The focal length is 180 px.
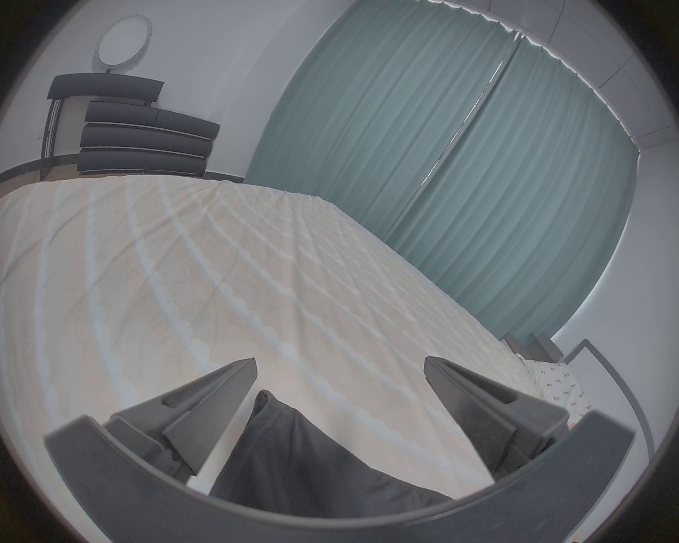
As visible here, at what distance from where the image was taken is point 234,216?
1.216 feet

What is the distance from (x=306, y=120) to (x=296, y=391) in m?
1.958

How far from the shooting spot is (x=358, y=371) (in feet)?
0.747

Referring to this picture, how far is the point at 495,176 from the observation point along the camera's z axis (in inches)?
36.39

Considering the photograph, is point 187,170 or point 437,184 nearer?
point 437,184

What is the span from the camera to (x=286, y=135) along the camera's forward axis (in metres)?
1.498

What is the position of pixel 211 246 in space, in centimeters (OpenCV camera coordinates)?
(-20.5, -4.0, 25.9)

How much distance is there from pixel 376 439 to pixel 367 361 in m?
0.109

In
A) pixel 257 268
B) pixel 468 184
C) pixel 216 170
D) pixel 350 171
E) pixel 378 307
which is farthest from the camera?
pixel 216 170

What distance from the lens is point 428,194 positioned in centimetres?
115.8

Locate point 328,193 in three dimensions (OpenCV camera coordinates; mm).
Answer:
(-89, -657, 1481)

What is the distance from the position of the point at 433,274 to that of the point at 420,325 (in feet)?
3.221

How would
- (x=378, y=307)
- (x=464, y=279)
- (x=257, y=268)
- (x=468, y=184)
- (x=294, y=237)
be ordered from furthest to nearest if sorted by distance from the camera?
(x=464, y=279) → (x=468, y=184) → (x=294, y=237) → (x=378, y=307) → (x=257, y=268)

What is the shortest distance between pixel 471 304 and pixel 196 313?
5.157 feet

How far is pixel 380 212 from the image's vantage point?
4.385 ft

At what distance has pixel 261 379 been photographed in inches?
6.10

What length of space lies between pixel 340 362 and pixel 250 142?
2196mm

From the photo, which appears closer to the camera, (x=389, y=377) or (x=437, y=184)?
(x=389, y=377)

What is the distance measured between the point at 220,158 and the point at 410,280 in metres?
2.022

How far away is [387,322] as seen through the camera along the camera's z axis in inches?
14.38

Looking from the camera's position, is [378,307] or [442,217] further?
[442,217]

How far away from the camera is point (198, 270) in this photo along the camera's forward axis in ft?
0.690

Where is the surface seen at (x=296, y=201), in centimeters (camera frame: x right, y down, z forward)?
(-17.6, -29.3, 73.2)
